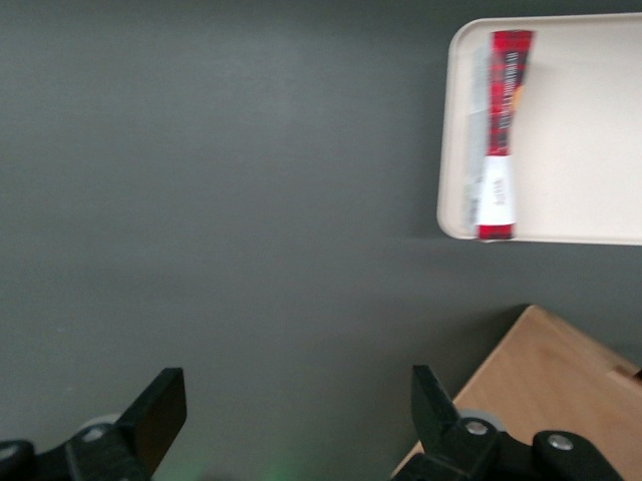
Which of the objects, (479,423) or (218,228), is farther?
(218,228)

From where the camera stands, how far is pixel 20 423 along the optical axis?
2.367 ft

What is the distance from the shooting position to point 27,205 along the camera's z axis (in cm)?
60.9

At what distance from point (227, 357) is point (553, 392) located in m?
0.453

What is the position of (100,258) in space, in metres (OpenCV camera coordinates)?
(-0.353, 0.019, 0.613)

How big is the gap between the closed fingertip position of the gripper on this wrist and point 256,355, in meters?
0.476

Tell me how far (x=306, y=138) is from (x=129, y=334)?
0.431m

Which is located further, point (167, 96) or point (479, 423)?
point (167, 96)

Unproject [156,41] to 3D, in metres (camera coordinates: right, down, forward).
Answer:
(-0.225, -0.275, 0.520)

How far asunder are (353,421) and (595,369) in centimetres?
35.7

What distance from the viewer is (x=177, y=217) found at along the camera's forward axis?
577 millimetres

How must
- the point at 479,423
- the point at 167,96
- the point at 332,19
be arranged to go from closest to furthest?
1. the point at 479,423
2. the point at 332,19
3. the point at 167,96

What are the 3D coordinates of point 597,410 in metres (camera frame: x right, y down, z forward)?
(0.261, 0.157, 0.369)

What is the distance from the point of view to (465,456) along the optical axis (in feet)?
0.302

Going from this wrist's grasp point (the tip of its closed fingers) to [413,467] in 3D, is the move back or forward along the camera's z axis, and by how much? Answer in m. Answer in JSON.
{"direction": "back", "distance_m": 0.081}

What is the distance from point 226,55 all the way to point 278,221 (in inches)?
9.11

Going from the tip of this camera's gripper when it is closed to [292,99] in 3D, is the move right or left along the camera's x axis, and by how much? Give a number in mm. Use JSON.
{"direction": "left", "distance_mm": 30}

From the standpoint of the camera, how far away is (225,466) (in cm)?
67.8

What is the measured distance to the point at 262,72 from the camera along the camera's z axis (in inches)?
20.11

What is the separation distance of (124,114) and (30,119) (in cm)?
15.3

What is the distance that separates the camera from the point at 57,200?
1.968 feet

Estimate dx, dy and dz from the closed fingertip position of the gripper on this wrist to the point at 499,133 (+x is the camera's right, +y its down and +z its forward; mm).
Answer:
(189, -166, 228)

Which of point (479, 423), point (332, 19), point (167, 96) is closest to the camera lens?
point (479, 423)

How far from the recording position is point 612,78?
455mm

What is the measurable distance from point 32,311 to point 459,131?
2.407ft

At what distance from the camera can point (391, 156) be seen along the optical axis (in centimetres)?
51.3

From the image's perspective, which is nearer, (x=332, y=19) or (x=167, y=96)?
(x=332, y=19)
